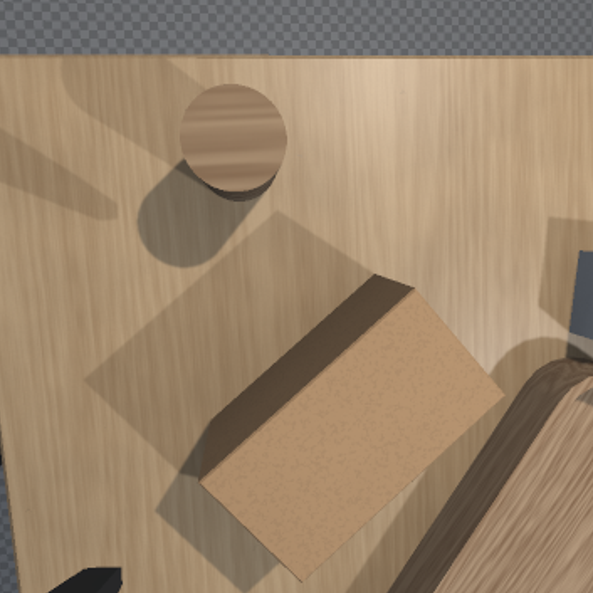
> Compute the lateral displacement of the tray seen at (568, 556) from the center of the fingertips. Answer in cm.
right by 10.4 cm
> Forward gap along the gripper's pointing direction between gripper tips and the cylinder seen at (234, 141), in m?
0.089 m
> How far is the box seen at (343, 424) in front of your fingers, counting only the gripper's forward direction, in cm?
9.8 cm
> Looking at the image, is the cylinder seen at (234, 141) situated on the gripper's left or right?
left
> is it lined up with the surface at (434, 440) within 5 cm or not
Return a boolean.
true
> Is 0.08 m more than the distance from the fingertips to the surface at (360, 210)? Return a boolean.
false
